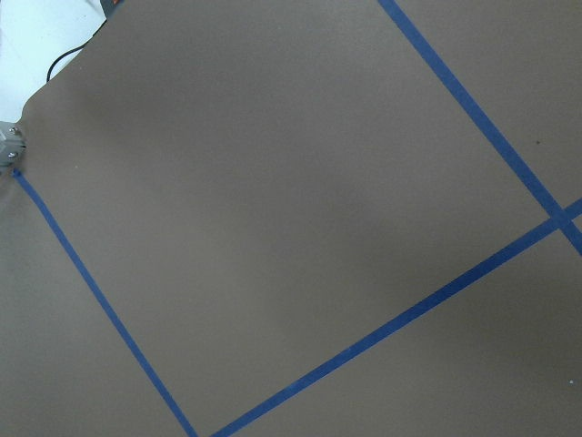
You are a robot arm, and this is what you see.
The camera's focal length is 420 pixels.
- What depth does the camera see the spot at x=360, y=308 at, in mm? Use a full sentence.
- Looking through the camera, the spot at x=360, y=308 is about 368 millimetres away.
- Camera-wise, the spot at x=492, y=409 or the spot at x=100, y=32, which is closer? Use a full sentence.
- Comparing the spot at x=492, y=409 with the spot at x=100, y=32, the nearer to the camera is the spot at x=492, y=409.
- Along the viewing direction, how far away is the spot at x=579, y=70, in mm? Use a full sentence.
- The distance between the lens and the spot at x=579, y=70 is 307 millimetres.
- From where this photo was taken, how far away is the spot at x=567, y=122, in mm? Use a full sentence.
- The depth of the spot at x=567, y=122 is 311 millimetres.
- Under 680 millimetres from the camera, the spot at x=526, y=91? Yes or no?
- Yes
- Guess how far the spot at x=537, y=13 is from the lens. (Unit: mm) Use a full sentence.
- The distance between the lens and the spot at x=537, y=13 is 312 millimetres.
